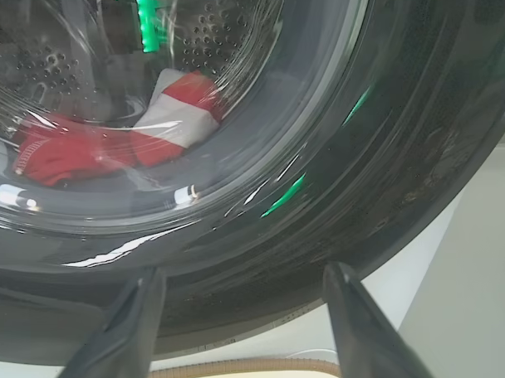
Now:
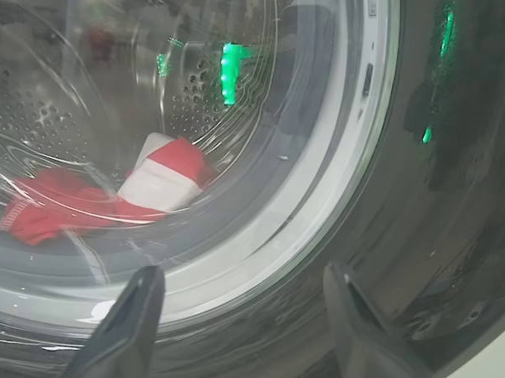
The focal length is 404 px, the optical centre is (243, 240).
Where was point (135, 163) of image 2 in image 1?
[150, 101]
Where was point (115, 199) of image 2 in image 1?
[130, 138]
